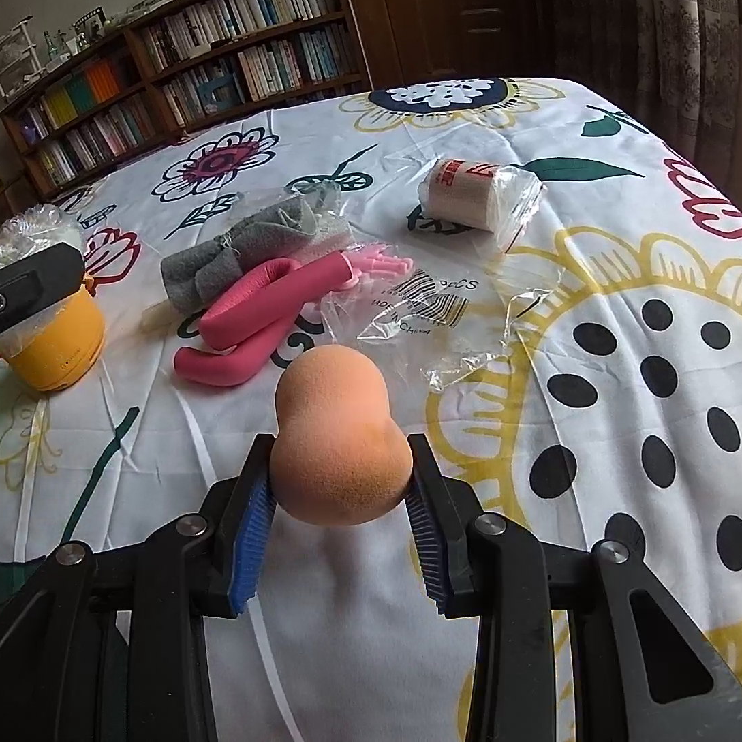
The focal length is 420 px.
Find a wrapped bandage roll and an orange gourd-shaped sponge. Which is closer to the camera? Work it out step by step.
Wrapped bandage roll: at (468, 193), depth ≈ 20.4 cm
Orange gourd-shaped sponge: at (337, 449), depth ≈ 9.7 cm
Compare the depths: 9.7 < 20.4
Answer: orange gourd-shaped sponge
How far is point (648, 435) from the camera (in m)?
0.12
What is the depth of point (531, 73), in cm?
137.8
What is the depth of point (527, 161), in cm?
26.7
